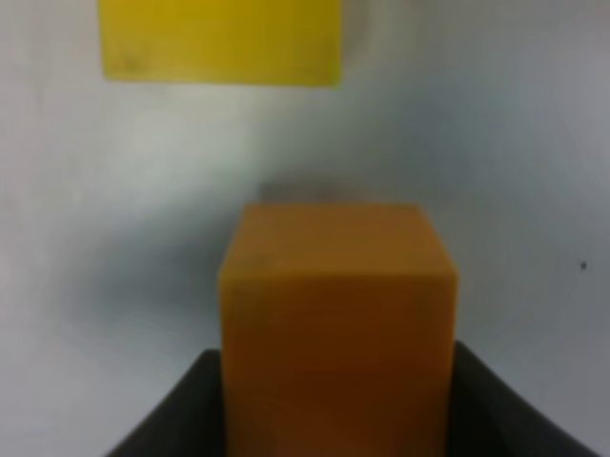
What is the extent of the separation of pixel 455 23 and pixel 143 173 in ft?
0.266

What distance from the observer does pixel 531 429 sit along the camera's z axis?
0.313ft

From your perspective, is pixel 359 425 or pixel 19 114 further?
pixel 19 114

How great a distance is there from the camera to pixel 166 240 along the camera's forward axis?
143mm

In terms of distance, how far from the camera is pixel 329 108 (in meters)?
0.136

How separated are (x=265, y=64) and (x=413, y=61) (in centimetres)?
4.1

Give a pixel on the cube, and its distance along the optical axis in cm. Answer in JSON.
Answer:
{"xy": [335, 325], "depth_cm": 10.4}

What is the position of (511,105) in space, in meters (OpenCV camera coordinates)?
(0.050, -0.030, 0.138)

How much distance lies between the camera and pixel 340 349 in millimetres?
105

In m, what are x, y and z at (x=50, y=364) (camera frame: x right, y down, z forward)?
(-0.065, 0.034, 0.149)

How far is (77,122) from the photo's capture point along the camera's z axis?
136 millimetres

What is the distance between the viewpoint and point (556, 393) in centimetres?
9.3

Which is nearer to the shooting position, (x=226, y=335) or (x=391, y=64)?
(x=226, y=335)

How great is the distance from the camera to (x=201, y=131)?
0.137 meters

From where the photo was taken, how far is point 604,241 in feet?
0.482

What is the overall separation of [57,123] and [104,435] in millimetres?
80

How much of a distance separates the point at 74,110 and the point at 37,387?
2.85 inches
